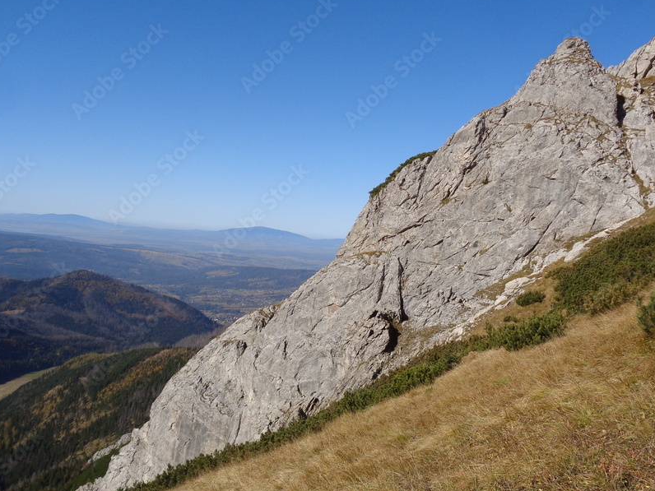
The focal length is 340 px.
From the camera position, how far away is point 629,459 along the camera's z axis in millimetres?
4423

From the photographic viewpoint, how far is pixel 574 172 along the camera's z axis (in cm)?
3345

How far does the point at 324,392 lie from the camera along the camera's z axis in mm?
36272

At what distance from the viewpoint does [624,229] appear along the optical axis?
2588 centimetres

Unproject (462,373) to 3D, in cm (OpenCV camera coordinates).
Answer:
(503, 473, 1256)

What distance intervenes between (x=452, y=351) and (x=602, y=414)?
41.9 ft

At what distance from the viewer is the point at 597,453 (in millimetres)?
4757

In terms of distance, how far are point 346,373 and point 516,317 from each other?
60.9 ft

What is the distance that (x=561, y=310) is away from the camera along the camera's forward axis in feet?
57.0

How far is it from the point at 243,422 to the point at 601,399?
43250 mm

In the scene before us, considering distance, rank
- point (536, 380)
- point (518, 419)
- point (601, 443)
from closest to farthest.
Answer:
point (601, 443), point (518, 419), point (536, 380)

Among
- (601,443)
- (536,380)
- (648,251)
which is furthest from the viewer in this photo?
(648,251)

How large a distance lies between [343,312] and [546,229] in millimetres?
22992

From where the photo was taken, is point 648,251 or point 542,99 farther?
point 542,99

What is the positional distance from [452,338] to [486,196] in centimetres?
1874

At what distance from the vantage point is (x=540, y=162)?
35.7 metres

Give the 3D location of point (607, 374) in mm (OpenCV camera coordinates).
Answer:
(5915, 2715, 7082)

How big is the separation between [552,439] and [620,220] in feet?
107

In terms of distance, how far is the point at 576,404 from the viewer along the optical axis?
20.5 ft

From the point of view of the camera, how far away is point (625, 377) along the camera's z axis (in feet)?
21.7

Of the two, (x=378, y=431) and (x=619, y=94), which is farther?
(x=619, y=94)

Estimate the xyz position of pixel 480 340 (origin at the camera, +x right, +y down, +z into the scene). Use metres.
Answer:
(7.81, 4.84, 17.28)

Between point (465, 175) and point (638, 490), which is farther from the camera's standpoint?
point (465, 175)
